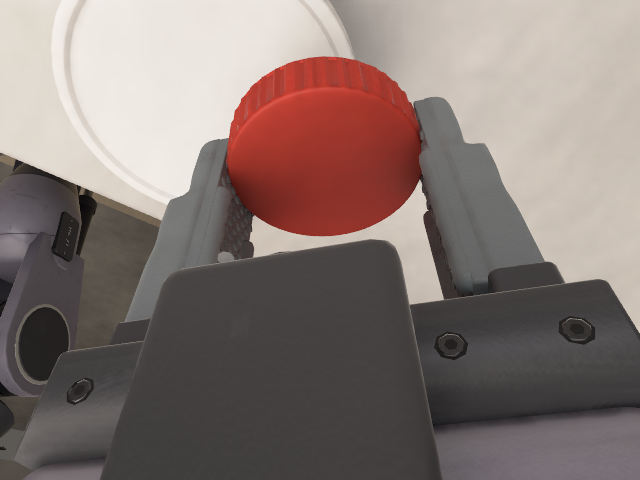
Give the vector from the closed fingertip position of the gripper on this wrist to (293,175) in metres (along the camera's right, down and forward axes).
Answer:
(-0.011, 0.009, -0.015)

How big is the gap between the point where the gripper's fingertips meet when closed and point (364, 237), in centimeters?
20.2

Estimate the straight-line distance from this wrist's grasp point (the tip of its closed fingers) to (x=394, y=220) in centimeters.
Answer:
19.4

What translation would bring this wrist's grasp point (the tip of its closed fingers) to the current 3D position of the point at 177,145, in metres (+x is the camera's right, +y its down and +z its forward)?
(-0.067, -0.014, 0.050)

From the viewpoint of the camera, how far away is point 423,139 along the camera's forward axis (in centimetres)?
13.0

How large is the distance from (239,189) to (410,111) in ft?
0.187

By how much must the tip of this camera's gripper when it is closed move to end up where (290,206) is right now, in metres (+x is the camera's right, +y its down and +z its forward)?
(-0.012, 0.018, -0.005)

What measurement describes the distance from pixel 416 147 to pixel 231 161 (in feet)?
0.179

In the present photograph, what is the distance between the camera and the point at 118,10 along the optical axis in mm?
166

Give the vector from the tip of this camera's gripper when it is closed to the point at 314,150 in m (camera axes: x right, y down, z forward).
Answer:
(-0.004, 0.003, -0.023)

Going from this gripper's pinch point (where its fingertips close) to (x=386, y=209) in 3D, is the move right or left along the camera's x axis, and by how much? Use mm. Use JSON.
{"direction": "right", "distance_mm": 20}

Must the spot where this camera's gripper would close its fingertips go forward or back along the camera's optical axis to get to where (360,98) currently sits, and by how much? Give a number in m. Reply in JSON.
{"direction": "back", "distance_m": 0.035}

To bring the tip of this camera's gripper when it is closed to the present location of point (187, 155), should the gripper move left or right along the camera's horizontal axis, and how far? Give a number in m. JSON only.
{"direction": "left", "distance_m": 0.063}

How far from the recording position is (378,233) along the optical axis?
1.150 feet

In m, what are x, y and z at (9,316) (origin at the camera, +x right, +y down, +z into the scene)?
(-0.359, 0.088, 0.526)

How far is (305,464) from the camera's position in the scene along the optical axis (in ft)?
0.127

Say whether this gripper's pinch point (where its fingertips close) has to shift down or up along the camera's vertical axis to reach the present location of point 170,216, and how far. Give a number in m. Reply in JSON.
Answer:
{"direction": "down", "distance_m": 0.023}

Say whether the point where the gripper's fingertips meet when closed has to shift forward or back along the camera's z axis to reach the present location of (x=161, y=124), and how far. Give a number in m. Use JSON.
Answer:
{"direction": "forward", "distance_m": 0.042}

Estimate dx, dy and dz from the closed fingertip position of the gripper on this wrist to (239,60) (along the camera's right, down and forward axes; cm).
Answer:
(-3.4, -4.1, 2.3)

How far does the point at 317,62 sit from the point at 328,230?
0.058 m
